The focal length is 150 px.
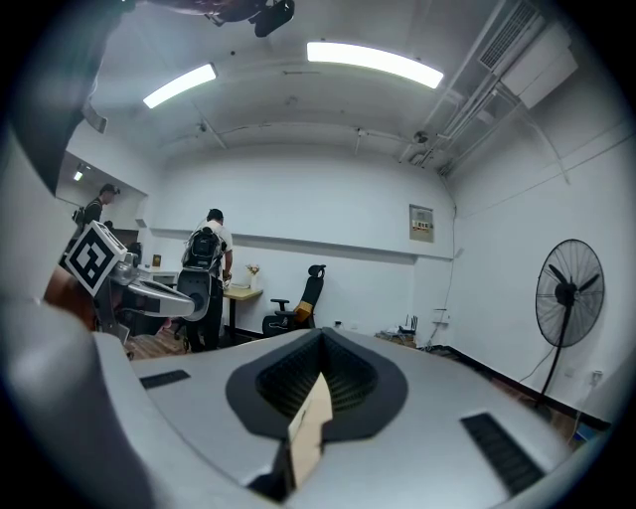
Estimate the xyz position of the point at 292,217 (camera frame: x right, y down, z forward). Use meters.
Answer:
(-0.366, -0.488, 1.941)

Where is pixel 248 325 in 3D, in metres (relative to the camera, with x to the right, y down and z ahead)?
(-1.009, 1.015, 1.894)

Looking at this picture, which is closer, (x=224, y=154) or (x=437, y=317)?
(x=437, y=317)

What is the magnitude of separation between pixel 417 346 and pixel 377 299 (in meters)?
0.980

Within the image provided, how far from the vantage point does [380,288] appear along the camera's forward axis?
1.937m

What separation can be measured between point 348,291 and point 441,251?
1536 mm

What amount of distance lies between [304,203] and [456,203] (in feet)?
7.905

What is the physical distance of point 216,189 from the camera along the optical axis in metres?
2.000

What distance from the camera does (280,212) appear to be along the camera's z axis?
1.949 metres

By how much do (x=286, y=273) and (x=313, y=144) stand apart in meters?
2.020

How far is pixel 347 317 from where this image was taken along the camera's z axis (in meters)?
1.906

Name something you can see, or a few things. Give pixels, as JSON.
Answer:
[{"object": "ceiling lights", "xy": [374, 62]}]

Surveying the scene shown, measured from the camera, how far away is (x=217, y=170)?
2038 millimetres

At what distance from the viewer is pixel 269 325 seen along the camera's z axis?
56.56 inches

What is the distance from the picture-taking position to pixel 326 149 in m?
2.049

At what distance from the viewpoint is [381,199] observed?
196.4 cm
